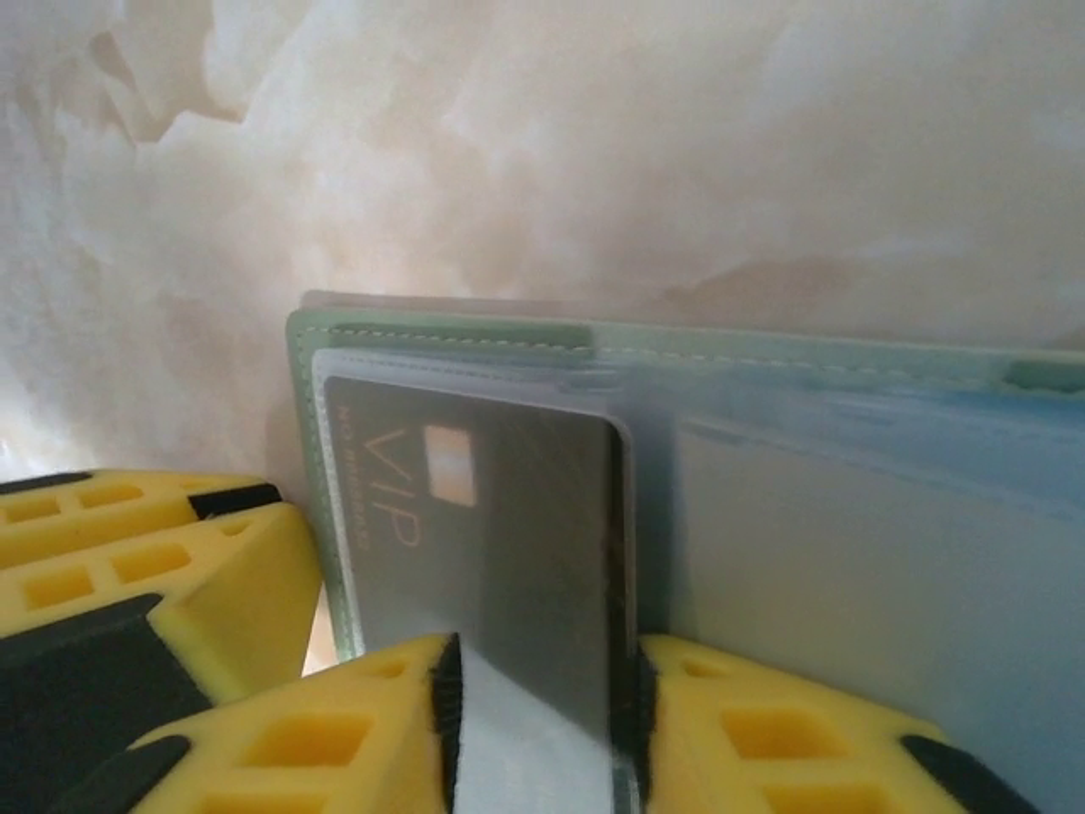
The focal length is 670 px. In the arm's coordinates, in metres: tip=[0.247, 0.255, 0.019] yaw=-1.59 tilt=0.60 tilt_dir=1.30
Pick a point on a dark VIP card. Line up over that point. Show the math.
Dark VIP card: pixel (492, 526)
Where the gripper would land: (547, 666)
Error right in the picture ≈ -0.009 m
Error up in the picture ≈ 0.019 m
Picture right, in the arm's axes = (cos(yaw), sin(yaw)) = (cos(-1.59), sin(-1.59)) = (-0.019, -1.000)
Picture up, in the arm's axes = (-sin(yaw), cos(yaw)) = (1.000, -0.019)
Move = error right × picture right + error up × picture up = -0.009 × (-0.019, -1.000) + 0.019 × (1.000, -0.019) = (0.019, 0.009) m
Target = tip + move = (0.247, 0.255) + (0.019, 0.009) = (0.266, 0.264) m
Distance to move = √(0.019² + 0.009²) = 0.021 m
Lined up before moving (within 0.02 m)? 0.021 ≥ 0.02, so no
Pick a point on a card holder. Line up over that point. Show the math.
Card holder: pixel (814, 560)
Where the gripper would land: (547, 666)
Error right in the picture ≈ 0.031 m
Error up in the picture ≈ 0.021 m
Picture right, in the arm's axes = (cos(yaw), sin(yaw)) = (cos(-1.59), sin(-1.59)) = (-0.019, -1.000)
Picture up, in the arm's axes = (-sin(yaw), cos(yaw)) = (1.000, -0.019)
Move = error right × picture right + error up × picture up = 0.031 × (-0.019, -1.000) + 0.021 × (1.000, -0.019) = (0.020, -0.031) m
Target = tip + move = (0.247, 0.255) + (0.020, -0.031) = (0.267, 0.224) m
Distance to move = √(0.020² + (-0.031)²) = 0.037 m
Lined up before moving (within 0.02 m)? 0.037 ≥ 0.02, so no
